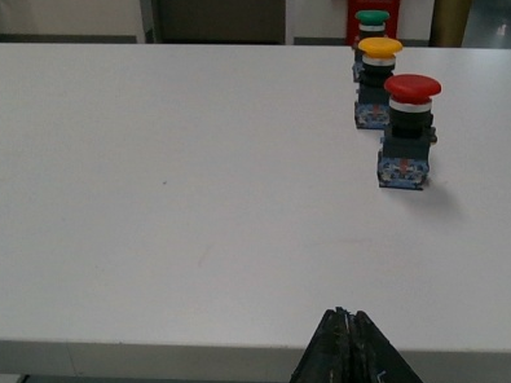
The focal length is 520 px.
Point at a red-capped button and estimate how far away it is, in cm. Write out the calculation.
Position in the image: (408, 87)
Opposite edges: (386, 89), (440, 89)
Apparent size = 440 - 386 = 54 px
True size ~ 3.5 cm
Depth = focal length * true size / apparent size = 520 * 3.5 / 54 = 33.7 cm
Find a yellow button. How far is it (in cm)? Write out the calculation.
Position in the image: (375, 47)
Opposite edges: (360, 48), (401, 48)
Apparent size = 401 - 360 = 41 px
True size ~ 3.4 cm
Depth = focal length * true size / apparent size = 520 * 3.4 / 41 = 43.1 cm
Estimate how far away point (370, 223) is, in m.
0.333
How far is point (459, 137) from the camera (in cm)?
45.5
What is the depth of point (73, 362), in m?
0.250
